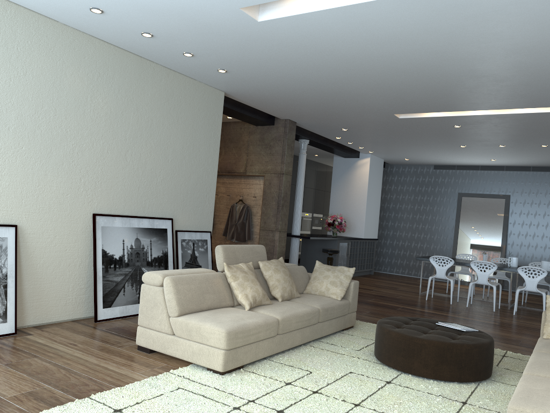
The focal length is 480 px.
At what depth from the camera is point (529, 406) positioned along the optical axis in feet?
8.37

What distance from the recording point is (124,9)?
4.25 meters

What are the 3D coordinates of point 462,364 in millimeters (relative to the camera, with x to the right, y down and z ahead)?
(1558, 1312, 3964)

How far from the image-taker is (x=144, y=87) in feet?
18.5

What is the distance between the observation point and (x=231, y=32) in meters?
4.57

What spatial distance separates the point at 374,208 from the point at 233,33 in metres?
8.19

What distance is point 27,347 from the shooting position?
13.1ft

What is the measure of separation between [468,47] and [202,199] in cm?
381

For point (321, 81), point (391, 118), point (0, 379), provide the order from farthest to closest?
1. point (391, 118)
2. point (321, 81)
3. point (0, 379)

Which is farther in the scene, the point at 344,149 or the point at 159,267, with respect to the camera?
the point at 344,149

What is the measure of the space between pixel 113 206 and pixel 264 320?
235cm

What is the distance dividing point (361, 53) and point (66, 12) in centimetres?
286

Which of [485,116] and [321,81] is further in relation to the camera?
[485,116]

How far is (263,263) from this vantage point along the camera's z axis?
506 cm

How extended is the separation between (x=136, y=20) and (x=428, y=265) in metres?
10.1

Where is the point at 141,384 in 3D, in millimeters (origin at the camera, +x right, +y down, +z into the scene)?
(-934, 1246, 3334)

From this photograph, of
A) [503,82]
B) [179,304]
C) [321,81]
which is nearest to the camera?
[179,304]

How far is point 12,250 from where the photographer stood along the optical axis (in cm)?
439

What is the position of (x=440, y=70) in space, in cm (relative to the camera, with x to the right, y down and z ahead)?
(179, -146, 514)

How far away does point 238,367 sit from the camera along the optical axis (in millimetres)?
3851

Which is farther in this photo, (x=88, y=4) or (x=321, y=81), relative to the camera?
(x=321, y=81)

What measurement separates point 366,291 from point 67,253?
581 cm

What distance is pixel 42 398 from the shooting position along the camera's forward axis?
9.91 feet
